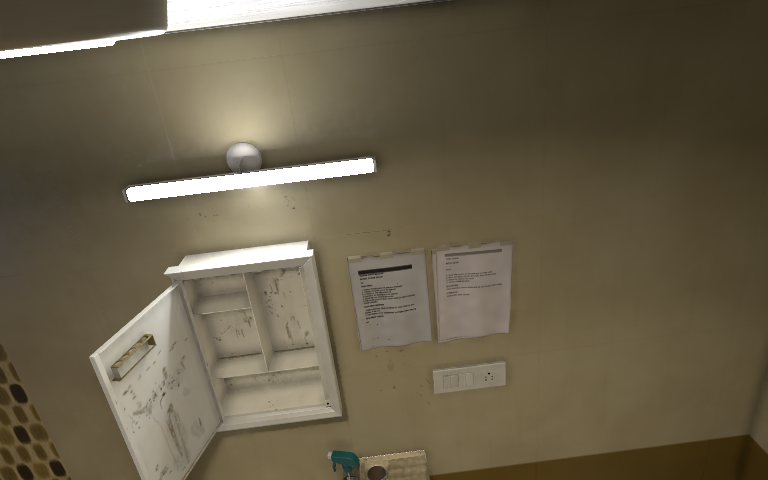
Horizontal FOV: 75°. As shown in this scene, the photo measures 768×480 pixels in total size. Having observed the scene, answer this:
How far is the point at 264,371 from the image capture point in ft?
4.45

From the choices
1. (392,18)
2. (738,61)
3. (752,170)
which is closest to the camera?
(392,18)

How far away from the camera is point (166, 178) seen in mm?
1218

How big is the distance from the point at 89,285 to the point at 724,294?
5.828 feet

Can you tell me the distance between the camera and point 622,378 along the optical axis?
1564 millimetres

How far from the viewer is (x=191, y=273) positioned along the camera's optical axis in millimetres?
1170

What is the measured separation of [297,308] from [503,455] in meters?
0.88

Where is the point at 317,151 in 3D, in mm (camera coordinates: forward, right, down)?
(1214, -161, -215)

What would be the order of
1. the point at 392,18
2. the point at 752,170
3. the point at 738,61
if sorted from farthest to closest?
the point at 752,170, the point at 738,61, the point at 392,18

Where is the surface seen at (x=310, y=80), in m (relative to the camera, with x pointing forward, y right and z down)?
(1.147, -0.168, -0.365)

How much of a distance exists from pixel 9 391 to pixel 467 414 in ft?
4.45

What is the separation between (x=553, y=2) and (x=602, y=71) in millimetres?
202

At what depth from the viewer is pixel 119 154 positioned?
3.898 ft

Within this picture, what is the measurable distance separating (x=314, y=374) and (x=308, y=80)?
0.83m

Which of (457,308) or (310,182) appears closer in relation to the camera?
(310,182)

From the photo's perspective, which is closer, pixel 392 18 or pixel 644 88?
pixel 392 18

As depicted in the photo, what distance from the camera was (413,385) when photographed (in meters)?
1.52

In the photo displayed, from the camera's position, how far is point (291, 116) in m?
1.18

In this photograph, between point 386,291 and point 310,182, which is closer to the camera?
point 310,182

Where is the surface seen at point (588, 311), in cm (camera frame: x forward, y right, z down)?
(145.4, 59.4, 20.8)

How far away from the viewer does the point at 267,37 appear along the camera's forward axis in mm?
1104

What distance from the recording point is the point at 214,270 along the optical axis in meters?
1.17

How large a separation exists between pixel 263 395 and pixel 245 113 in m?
0.79
